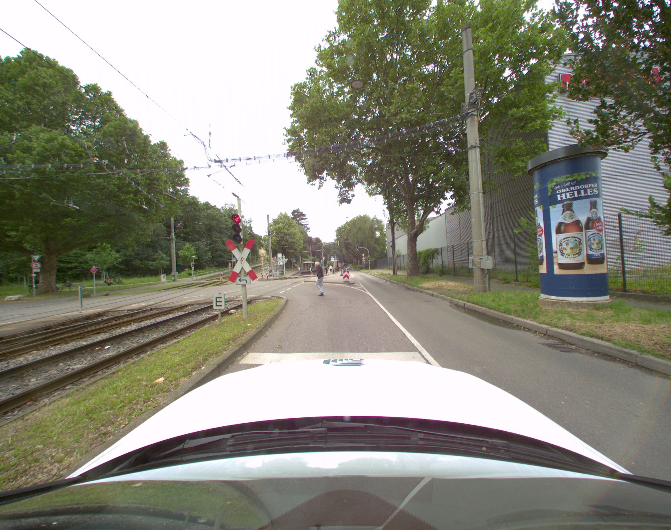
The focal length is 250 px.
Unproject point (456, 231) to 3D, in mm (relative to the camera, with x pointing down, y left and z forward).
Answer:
(-3293, -12191, 26350)

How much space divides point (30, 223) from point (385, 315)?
2847 centimetres

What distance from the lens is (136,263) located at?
49.2 m

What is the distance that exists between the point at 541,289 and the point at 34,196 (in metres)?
31.6

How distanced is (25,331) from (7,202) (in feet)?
68.2

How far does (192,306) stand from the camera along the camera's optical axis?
1258cm

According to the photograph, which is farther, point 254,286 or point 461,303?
point 254,286

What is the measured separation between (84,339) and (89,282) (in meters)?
43.8

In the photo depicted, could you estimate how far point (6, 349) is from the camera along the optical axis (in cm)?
595

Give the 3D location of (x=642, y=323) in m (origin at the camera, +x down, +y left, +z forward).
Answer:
(1.12, -5.67, 4.71)

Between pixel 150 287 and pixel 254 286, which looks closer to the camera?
pixel 254 286

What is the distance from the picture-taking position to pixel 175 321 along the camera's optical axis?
28.3 ft

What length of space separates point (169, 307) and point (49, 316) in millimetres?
4909

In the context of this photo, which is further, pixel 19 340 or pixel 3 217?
pixel 3 217

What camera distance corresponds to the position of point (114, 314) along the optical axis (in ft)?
38.0

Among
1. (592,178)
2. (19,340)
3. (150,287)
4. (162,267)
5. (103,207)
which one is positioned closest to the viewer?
(592,178)

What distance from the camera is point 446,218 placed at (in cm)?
2876

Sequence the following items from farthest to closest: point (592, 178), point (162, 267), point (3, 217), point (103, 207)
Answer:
1. point (162, 267)
2. point (103, 207)
3. point (3, 217)
4. point (592, 178)

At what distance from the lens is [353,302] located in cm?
1030

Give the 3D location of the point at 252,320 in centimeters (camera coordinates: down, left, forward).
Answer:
(151, 236, 673)

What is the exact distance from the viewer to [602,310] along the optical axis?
598cm

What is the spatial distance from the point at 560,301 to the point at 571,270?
34.0 inches

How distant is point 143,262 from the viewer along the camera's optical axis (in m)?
50.3
